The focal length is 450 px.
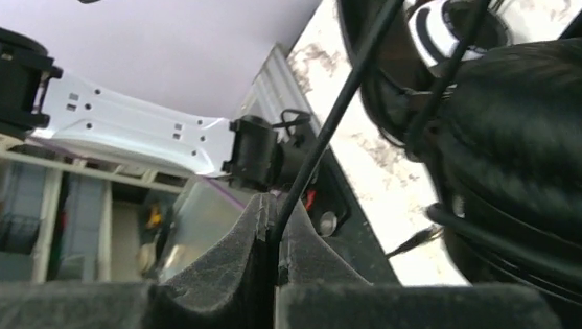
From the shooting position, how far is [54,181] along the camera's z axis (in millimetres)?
2597

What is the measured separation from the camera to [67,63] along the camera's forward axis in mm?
722

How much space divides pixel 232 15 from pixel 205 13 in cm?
4.5

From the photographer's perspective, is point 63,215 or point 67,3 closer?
point 67,3

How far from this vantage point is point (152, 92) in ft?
2.637

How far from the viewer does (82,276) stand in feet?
7.266

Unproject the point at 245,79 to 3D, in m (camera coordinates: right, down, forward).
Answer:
(-0.085, -0.157, 0.835)

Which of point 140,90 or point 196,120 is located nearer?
point 196,120

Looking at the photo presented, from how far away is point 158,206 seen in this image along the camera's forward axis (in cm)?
303.4

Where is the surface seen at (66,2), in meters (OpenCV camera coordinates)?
(-0.330, -0.238, 0.657)

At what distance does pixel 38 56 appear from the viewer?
16.01 inches

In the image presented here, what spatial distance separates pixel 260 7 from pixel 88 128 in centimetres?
40.8

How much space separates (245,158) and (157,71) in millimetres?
346

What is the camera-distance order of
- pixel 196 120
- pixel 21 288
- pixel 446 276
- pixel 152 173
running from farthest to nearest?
1. pixel 152 173
2. pixel 196 120
3. pixel 446 276
4. pixel 21 288

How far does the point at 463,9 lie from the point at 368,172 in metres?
0.220

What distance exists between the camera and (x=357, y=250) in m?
0.520

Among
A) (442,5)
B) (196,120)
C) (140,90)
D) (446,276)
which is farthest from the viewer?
(140,90)

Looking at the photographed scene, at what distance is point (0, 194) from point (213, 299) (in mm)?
2770

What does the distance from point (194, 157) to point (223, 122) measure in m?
0.053

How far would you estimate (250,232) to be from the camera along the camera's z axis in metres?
0.107

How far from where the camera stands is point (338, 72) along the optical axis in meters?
0.629

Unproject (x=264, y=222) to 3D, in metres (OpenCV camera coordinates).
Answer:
(-0.007, 0.015, 0.115)

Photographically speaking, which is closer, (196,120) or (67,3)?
(196,120)
